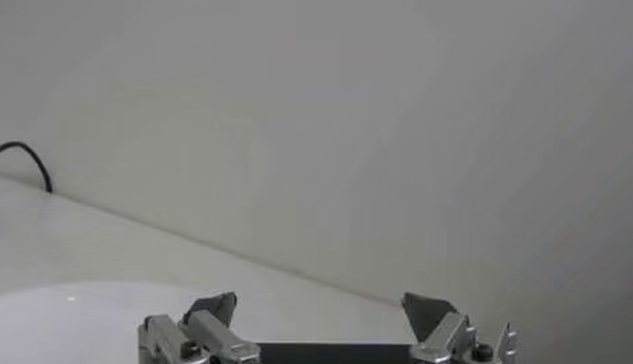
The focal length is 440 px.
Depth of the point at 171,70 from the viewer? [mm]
553 millimeters

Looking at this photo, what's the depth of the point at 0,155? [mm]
608 millimeters

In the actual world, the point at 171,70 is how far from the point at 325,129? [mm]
210 millimeters

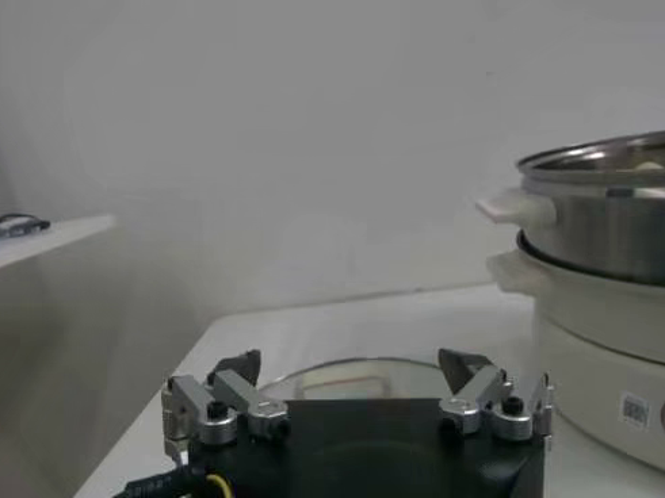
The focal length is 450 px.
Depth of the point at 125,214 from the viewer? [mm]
743 millimeters

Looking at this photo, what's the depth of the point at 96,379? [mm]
823 millimeters

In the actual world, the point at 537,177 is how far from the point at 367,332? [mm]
343 millimeters

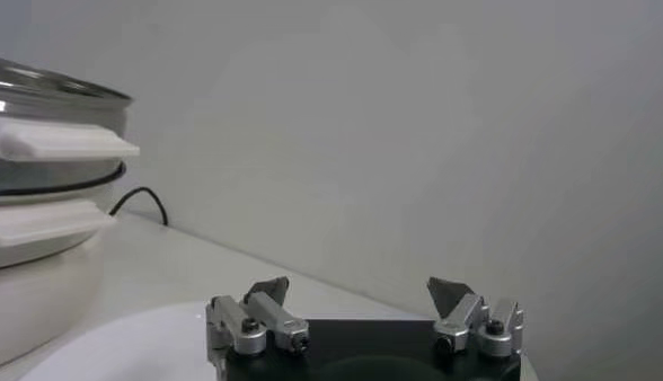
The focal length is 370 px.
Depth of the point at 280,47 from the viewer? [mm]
574 millimeters

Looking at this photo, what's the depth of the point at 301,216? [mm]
599 millimeters

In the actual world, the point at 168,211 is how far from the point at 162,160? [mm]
89 millimeters

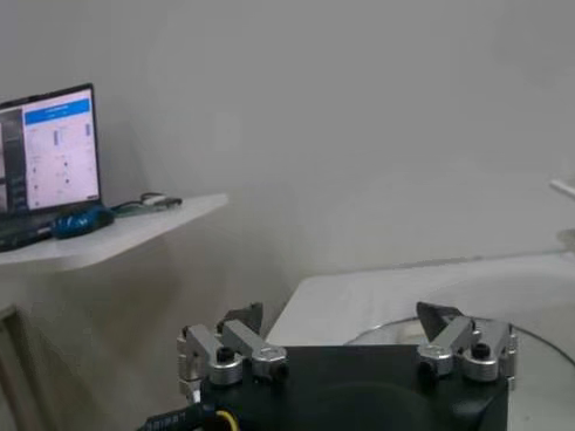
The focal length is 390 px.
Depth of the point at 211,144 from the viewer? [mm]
803 millimeters

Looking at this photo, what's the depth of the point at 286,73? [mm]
728 millimeters

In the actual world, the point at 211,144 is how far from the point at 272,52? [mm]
219 millimeters

